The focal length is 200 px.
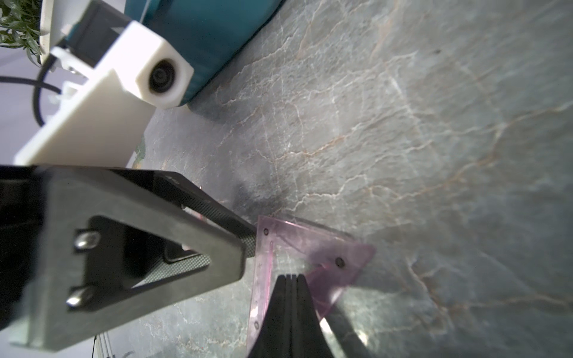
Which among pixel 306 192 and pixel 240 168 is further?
pixel 240 168

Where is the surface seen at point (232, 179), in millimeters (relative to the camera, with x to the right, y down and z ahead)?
(-44, 4, 159)

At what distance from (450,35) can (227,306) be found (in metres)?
0.185

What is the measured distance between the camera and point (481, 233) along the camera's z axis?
0.061 meters

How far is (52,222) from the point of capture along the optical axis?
7.0cm

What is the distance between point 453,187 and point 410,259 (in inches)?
1.08

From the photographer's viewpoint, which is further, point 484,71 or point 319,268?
point 319,268

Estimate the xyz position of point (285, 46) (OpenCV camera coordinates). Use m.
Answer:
(-0.002, -0.078, 0.131)

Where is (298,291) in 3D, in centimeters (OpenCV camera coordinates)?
(0.4, 4.4, 8.1)

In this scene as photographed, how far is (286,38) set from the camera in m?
0.132

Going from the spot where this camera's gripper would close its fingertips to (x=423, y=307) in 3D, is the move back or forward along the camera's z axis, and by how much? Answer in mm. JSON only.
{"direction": "back", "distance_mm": 27}

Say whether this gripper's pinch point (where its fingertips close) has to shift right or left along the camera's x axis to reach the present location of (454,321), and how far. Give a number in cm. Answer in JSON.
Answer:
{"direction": "right", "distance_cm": 5.2}

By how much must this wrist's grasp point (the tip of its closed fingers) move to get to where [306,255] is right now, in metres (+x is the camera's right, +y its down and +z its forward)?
(0.009, -0.012, 0.008)

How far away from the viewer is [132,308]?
0.079 m

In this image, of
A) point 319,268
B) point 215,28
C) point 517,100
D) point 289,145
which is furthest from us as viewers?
point 215,28

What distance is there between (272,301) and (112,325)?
0.062 metres

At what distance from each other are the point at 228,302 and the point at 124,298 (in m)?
0.081

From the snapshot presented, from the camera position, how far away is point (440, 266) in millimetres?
67

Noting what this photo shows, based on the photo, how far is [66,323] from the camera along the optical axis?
0.227 feet

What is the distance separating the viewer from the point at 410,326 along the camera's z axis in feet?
0.231

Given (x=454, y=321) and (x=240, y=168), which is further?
(x=240, y=168)

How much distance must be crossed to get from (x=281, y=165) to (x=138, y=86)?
0.079 m

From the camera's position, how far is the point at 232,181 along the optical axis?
0.159 m

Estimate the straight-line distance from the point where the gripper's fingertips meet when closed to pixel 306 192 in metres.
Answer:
0.044

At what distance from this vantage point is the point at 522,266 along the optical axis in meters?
0.055

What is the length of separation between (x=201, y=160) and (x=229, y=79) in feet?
0.253

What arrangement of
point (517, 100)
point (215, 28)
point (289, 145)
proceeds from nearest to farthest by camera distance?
point (517, 100), point (289, 145), point (215, 28)
